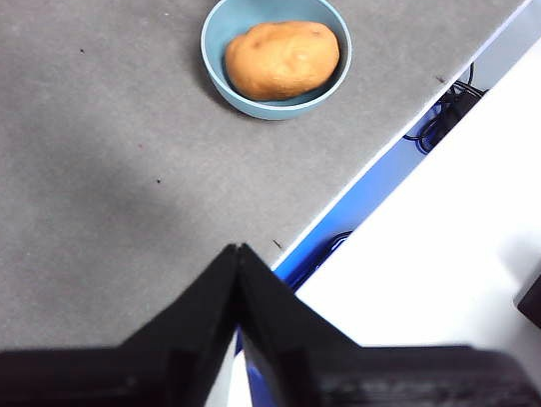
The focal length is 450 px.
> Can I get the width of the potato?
62 mm
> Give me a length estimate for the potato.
92 mm
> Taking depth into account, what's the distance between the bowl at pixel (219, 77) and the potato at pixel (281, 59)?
60 mm
